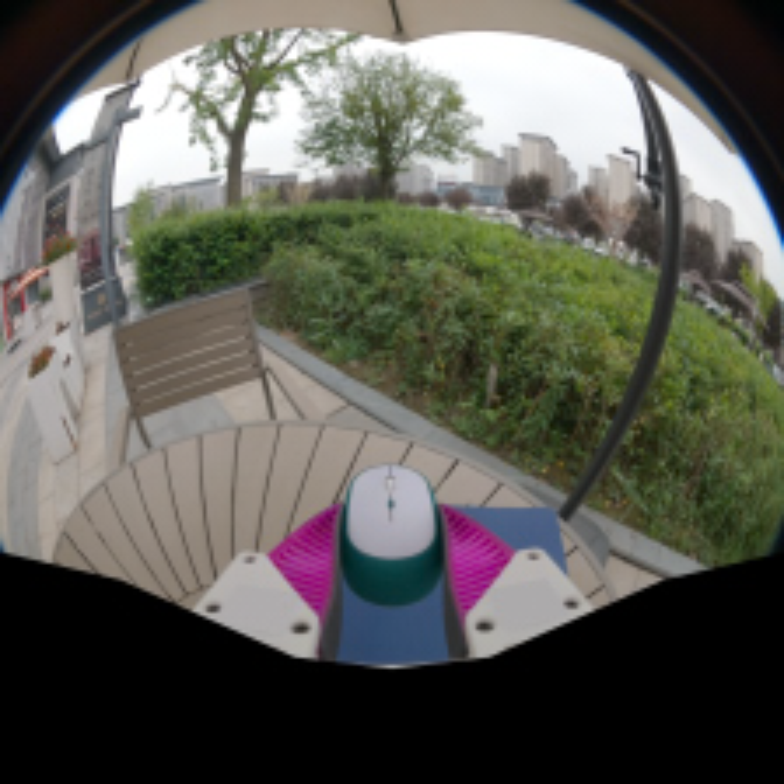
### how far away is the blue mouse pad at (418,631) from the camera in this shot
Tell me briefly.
About 0.216 m.

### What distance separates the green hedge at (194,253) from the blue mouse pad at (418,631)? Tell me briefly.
Close to 3.229 m.

